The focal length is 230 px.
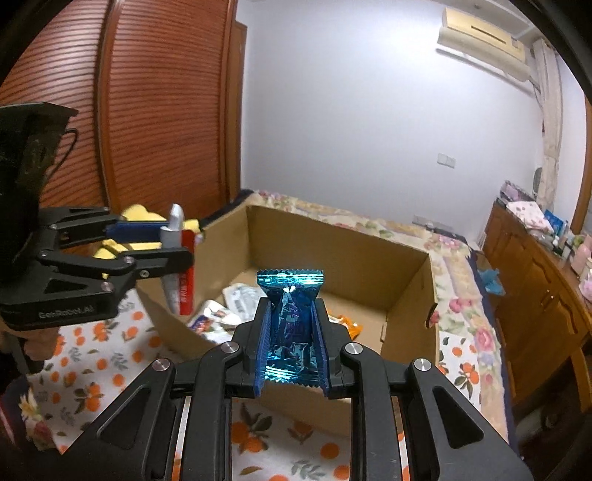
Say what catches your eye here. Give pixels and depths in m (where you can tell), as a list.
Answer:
- orange-print tablecloth (93, 370)
- blue foil packet (291, 322): 0.108 m

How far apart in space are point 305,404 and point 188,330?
112 millimetres

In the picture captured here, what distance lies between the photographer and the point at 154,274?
127mm

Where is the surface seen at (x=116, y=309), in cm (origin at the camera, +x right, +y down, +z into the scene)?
(-8.5, 3.2, 8.5)

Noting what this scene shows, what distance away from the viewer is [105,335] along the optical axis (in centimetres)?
24.7

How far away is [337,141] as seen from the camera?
5.914ft

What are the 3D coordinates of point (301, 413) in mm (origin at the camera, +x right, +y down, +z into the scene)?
(11, 153, 167)

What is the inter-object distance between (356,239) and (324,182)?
1.822 meters

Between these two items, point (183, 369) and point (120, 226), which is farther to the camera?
point (120, 226)

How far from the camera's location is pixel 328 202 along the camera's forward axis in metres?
2.119

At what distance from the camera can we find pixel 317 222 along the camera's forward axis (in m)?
0.335

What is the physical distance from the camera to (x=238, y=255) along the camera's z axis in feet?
1.260

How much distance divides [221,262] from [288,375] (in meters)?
0.274

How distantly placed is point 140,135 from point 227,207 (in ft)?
1.848

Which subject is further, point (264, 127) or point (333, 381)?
point (264, 127)

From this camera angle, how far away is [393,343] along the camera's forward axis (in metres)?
0.256

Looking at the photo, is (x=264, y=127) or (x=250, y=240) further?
(x=264, y=127)

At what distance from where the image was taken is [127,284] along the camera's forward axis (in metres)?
0.100
